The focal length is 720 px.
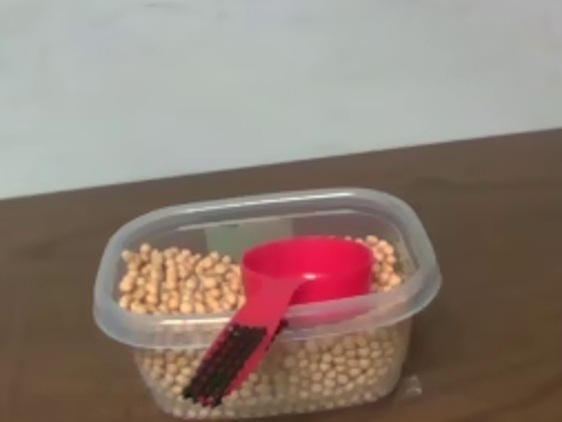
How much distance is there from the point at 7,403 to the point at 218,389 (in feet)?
0.577

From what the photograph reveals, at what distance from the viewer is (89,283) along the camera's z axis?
47.6 cm

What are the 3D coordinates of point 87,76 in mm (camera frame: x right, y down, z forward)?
(-155, -107, 578)

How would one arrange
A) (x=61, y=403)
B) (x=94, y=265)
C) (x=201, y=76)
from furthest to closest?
(x=201, y=76) → (x=94, y=265) → (x=61, y=403)

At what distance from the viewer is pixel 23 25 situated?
555 mm

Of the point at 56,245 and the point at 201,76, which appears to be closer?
the point at 56,245

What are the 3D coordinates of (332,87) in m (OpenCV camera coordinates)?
(0.041, -0.100, 0.608)

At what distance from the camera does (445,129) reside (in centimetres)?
63.7

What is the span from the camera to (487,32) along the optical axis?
1.985 ft

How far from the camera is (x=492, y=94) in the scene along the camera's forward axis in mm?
629

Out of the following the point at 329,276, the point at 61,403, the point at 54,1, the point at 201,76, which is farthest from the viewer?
the point at 201,76

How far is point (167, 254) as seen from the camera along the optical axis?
0.382 meters

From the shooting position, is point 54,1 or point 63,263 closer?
point 63,263

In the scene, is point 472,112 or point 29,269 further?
point 472,112

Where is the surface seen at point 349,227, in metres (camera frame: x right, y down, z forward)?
(0.036, 0.010, 0.393)

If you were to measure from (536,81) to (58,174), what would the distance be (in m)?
0.410

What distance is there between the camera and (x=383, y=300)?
306 millimetres

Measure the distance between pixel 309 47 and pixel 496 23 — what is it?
15.1 centimetres

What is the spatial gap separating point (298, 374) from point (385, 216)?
0.329 ft

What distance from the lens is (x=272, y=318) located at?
28.5cm

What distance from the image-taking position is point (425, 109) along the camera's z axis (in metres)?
0.627

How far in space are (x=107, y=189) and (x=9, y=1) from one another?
0.165 metres

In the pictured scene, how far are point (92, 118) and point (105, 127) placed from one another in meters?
0.013
